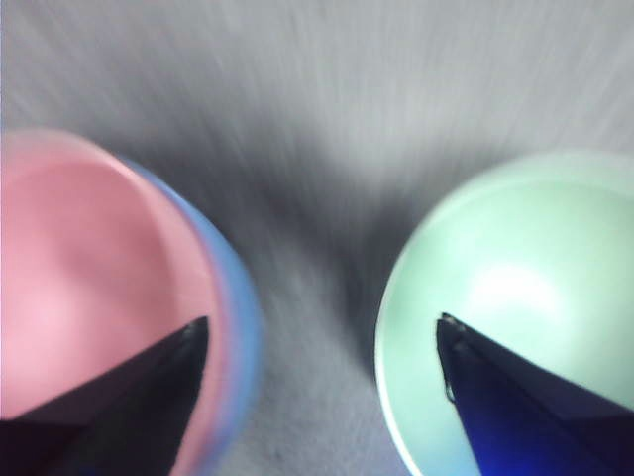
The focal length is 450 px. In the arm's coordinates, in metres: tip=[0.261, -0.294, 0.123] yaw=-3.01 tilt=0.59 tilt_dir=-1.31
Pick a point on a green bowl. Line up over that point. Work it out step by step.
Green bowl: pixel (514, 287)
Spot straight below the gripper: (343, 335)
Error right in the image ~ 0.091 m
Error up in the image ~ 0.024 m
Image right, in the arm's axes = (cos(yaw), sin(yaw)) = (cos(-3.01), sin(-3.01)) = (-0.991, -0.131)
Image up, in the arm's axes = (-sin(yaw), cos(yaw)) = (0.131, -0.991)
Move = error right * image right + error up * image up = 0.091 * (-0.991, -0.131) + 0.024 * (0.131, -0.991) = (-0.087, -0.036) m
New position = tip + move = (0.261, -0.294) + (-0.087, -0.036) = (0.174, -0.330) m
Length of the move = sqrt((-0.087)**2 + (-0.036)**2) = 0.094 m
Lined up before moving (within 0.02 m)? 0.094 >= 0.02, so no
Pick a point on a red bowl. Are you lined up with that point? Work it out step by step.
Red bowl: pixel (89, 287)
Spot straight below the gripper: (343, 335)
Error right in the image ~ -0.130 m
Error up in the image ~ 0.025 m
Image right, in the arm's axes = (cos(yaw), sin(yaw)) = (cos(-3.01), sin(-3.01)) = (-0.991, -0.131)
Image up, in the arm's axes = (-sin(yaw), cos(yaw)) = (0.131, -0.991)
Move = error right * image right + error up * image up = -0.130 * (-0.991, -0.131) + 0.025 * (0.131, -0.991) = (0.132, -0.008) m
New position = tip + move = (0.261, -0.294) + (0.132, -0.008) = (0.393, -0.302) m
Length of the move = sqrt(0.132**2 + (-0.008)**2) = 0.132 m
Lined up (within 0.02 m)? 0.132 >= 0.02, so no
